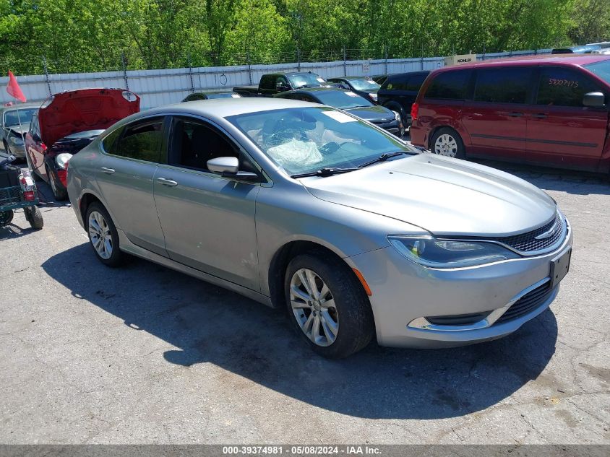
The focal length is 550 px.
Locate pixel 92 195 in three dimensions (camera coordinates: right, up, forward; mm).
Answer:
(-2241, 351, 5771)

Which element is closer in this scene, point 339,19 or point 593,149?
point 593,149

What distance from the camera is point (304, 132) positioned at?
4.41m

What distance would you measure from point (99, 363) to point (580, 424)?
3.10 meters

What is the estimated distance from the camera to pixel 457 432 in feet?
9.53

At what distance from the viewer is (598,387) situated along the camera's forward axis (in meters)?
3.19

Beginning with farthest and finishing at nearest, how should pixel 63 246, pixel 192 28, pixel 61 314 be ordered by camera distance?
pixel 192 28 > pixel 63 246 > pixel 61 314

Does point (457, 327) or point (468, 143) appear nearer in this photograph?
point (457, 327)

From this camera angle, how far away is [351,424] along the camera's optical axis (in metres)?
3.04

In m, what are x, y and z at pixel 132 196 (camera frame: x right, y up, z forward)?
(-1.58, 0.30, 5.01)

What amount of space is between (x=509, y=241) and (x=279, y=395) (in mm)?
1686

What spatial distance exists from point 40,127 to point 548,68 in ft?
26.5

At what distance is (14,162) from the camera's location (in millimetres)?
7647

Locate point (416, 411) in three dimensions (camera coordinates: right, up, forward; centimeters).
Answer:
(64, -105, 311)

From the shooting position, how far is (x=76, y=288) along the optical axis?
538 cm

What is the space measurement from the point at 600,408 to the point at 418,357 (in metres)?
1.11

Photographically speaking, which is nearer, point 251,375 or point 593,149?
point 251,375

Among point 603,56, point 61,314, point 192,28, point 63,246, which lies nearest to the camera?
point 61,314

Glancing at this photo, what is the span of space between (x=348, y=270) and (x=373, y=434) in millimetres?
987

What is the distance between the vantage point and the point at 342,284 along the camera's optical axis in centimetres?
339

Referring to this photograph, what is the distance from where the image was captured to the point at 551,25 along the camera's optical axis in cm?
3652

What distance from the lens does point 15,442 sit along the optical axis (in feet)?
10.2

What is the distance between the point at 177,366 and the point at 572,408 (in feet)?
8.17
